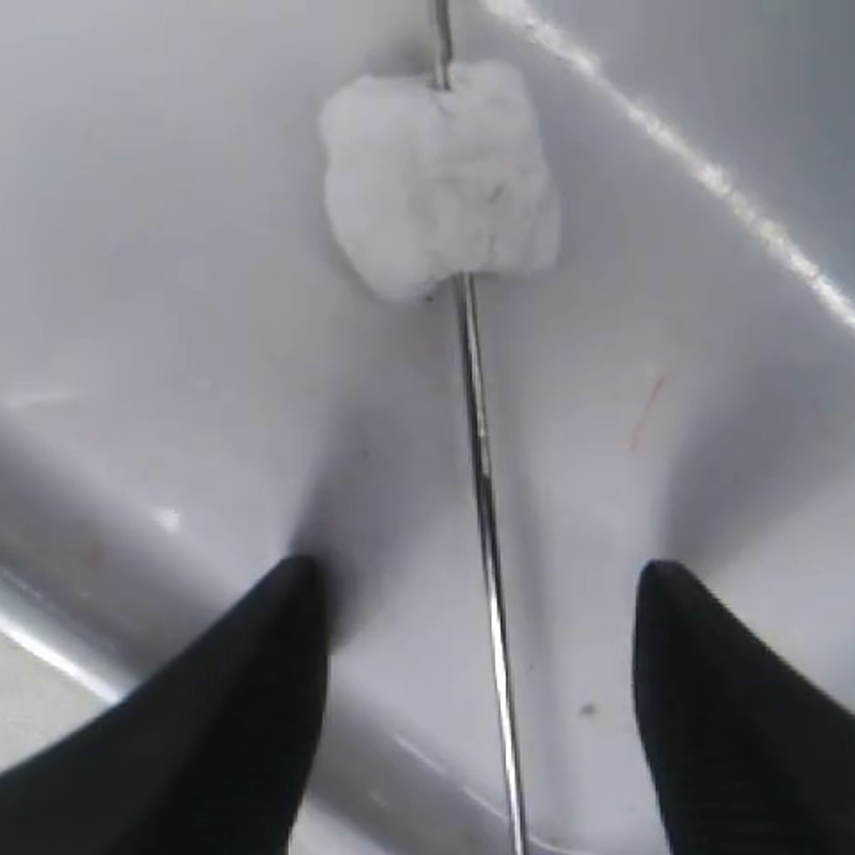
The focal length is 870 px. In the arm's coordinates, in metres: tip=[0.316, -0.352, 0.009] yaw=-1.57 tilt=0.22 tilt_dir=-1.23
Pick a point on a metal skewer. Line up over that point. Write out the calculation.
Metal skewer: at (444, 34)
Going straight down, the gripper lands at: (472, 589)
Gap right in the image ≈ -0.003 m
Gap up in the image ≈ 0.076 m
Image right, in the arm's axes = (cos(yaw), sin(yaw)) = (cos(-1.57), sin(-1.57)) = (0.001, -1.000)
Image up, in the arm's axes = (-sin(yaw), cos(yaw)) = (1.000, 0.001)
Move = gap right × image right + gap up × image up = -0.003 × (0.001, -1.000) + 0.076 × (1.000, 0.001) = (0.076, 0.003) m
Target = tip + move = (0.316, -0.352) + (0.076, 0.003) = (0.392, -0.349) m
Distance to move = √(0.076² + 0.003²) = 0.076 m
Already lined up (within 0.02 m)? 0.076 ≥ 0.02, so no
